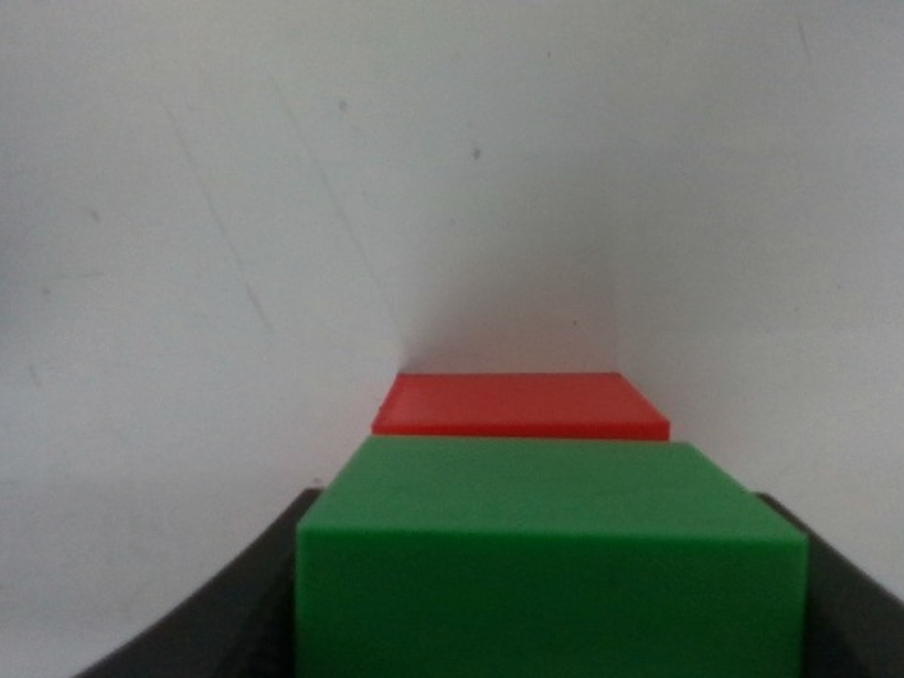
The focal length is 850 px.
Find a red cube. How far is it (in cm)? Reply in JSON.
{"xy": [524, 407], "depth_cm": 16.8}
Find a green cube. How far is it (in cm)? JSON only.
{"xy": [550, 562], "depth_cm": 9.9}
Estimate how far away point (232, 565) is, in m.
0.094
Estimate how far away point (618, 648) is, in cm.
10.0
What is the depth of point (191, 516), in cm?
19.0
